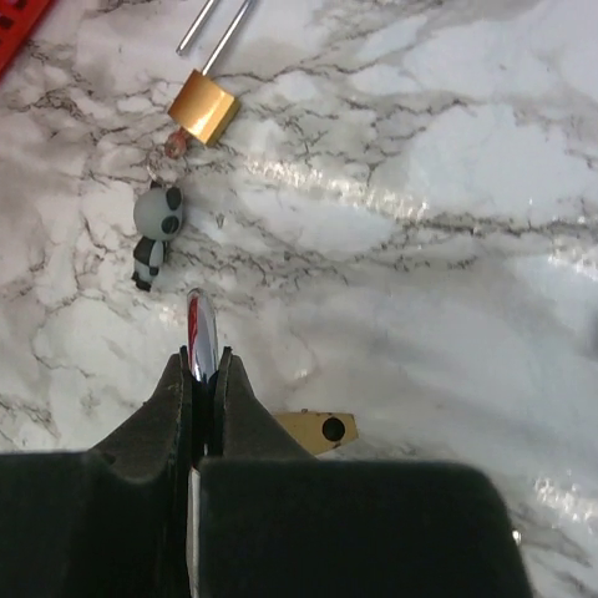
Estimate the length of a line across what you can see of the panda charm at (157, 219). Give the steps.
True span ≈ 4.6 cm
Endpoints: (157, 274), (158, 184)
Apparent span = √((158 − 157)² + (274 − 184)²) = 90 px
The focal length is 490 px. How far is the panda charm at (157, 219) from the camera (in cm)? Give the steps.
Depth = focal length × true span / apparent span = 490 × 4.6 / 90 = 25.0 cm
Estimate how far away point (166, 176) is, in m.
0.26
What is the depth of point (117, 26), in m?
0.27
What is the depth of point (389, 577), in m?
0.03
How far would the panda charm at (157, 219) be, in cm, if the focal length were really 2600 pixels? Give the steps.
Depth = focal length × true span / apparent span = 2600 × 4.6 / 90 = 132.9 cm
